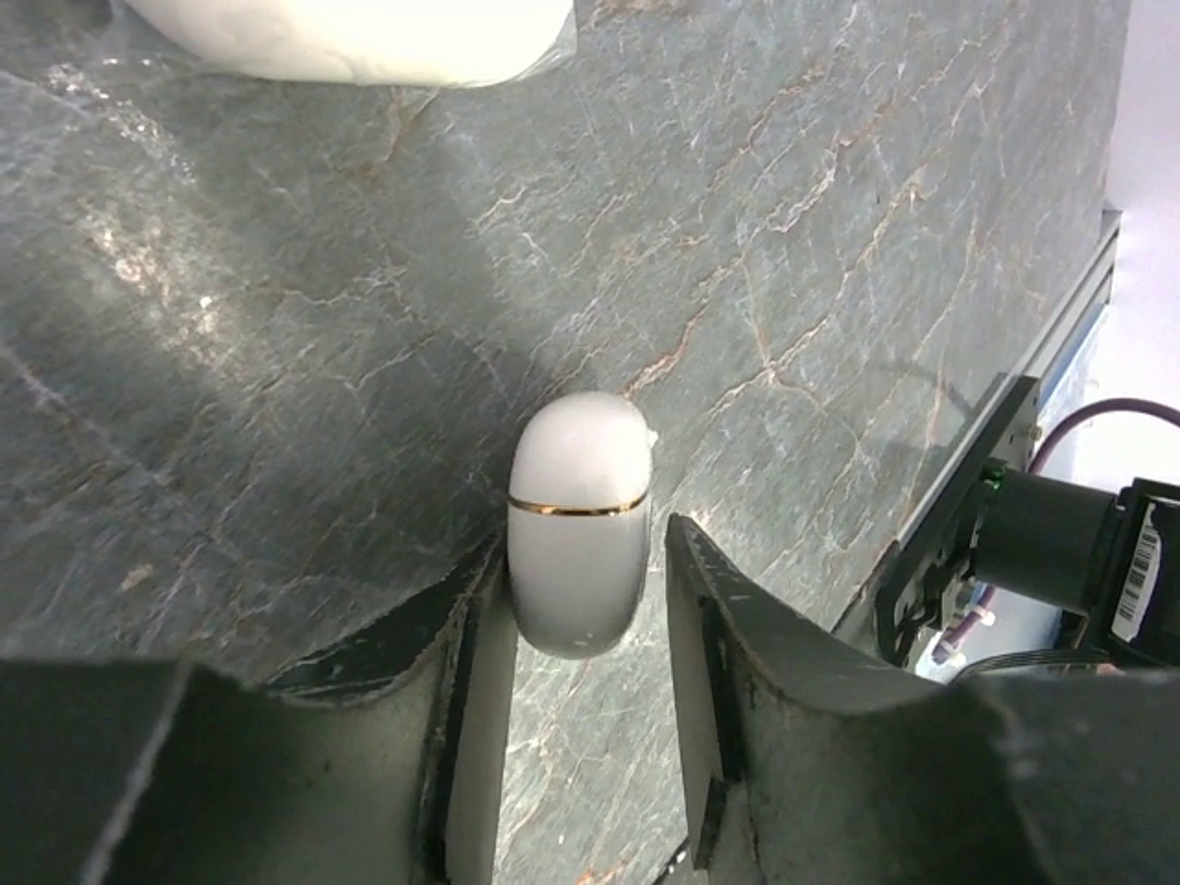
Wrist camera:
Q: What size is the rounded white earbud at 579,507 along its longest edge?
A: Approximately 0.05 m
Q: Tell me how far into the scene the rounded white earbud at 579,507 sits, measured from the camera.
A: Approximately 0.12 m
